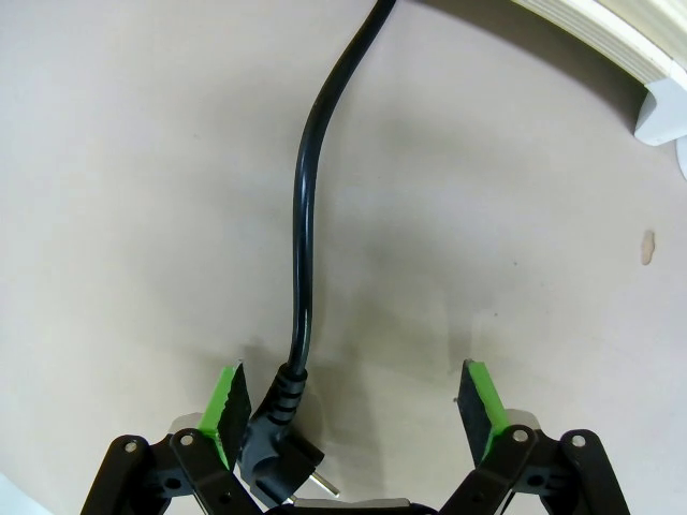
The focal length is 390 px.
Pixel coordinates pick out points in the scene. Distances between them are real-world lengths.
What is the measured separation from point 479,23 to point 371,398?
16.5 cm

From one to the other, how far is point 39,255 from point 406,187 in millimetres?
188

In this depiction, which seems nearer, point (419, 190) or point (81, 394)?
point (419, 190)

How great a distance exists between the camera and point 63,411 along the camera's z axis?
7.13 inches

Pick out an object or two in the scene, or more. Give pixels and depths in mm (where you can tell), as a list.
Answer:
- cable (307, 204)
- round black plug (273, 459): 144 mm

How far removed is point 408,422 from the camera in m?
0.165

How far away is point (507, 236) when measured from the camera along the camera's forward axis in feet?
0.478

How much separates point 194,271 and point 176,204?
30 mm

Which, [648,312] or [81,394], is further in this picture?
[81,394]

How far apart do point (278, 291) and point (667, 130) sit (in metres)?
0.179

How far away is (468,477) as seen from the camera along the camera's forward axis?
7.9cm

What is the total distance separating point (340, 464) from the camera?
173 millimetres

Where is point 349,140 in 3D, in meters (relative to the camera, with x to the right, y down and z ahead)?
(0.002, -0.047, 0.142)

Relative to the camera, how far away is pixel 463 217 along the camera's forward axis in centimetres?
14.5

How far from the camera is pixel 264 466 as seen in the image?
144 mm

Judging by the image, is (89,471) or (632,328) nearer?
(632,328)

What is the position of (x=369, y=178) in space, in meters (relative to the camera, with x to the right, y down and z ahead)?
(0.010, -0.033, 0.145)

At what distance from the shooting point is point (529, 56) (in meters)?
0.130
